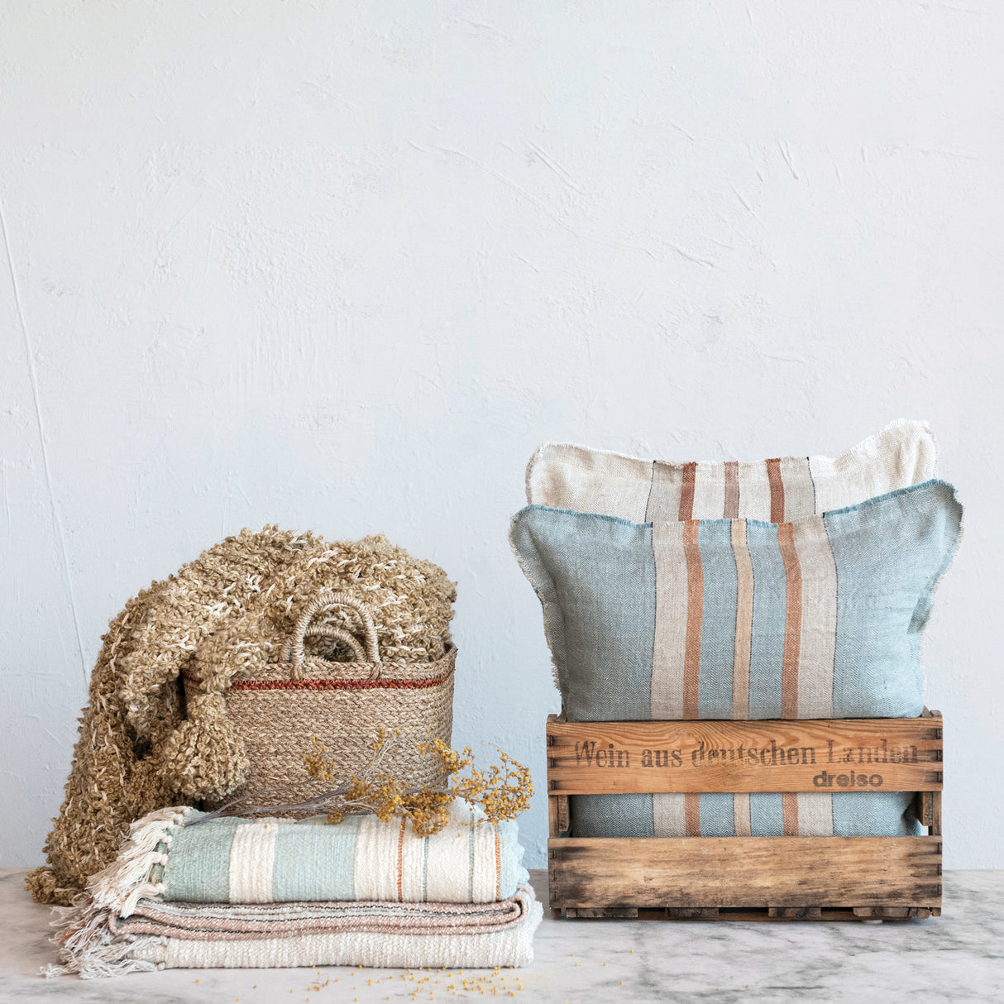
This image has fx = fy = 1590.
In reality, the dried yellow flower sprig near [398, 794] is 12 cm wide.
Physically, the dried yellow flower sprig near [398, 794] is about 40 cm in length.
